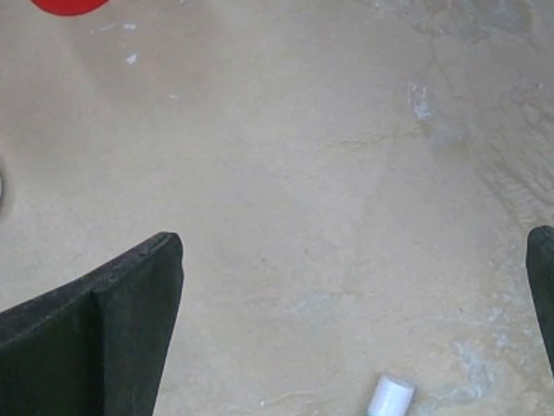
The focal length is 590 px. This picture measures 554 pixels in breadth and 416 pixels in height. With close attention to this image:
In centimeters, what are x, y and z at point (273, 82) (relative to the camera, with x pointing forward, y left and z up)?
(36.1, 0.2, 7.7)

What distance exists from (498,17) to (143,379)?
0.305m

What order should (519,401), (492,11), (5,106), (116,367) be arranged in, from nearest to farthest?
(116,367) → (519,401) → (492,11) → (5,106)

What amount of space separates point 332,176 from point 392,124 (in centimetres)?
4.8

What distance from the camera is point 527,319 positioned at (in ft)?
1.047

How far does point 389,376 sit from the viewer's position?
0.330 meters

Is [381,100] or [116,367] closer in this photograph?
[116,367]

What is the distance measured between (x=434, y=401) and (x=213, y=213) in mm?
167

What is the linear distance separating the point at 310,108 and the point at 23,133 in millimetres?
183

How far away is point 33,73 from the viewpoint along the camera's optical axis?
391 mm

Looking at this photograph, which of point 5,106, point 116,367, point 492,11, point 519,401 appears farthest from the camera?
point 5,106

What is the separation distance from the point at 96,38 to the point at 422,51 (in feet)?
0.683

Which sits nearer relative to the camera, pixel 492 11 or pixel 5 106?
pixel 492 11

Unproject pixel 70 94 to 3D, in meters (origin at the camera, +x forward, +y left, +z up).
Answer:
(0.385, 0.129, 0.072)

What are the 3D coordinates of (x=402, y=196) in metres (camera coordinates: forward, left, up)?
(0.339, -0.074, 0.007)

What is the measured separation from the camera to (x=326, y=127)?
0.352m

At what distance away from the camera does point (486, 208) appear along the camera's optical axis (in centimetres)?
32.9

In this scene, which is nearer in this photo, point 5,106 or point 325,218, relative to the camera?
point 325,218

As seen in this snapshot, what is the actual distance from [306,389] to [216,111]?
0.570 feet

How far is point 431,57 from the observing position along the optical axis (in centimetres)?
34.4

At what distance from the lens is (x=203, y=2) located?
37.5 centimetres

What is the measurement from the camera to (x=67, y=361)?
9.8 cm

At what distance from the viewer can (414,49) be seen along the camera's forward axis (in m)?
0.346
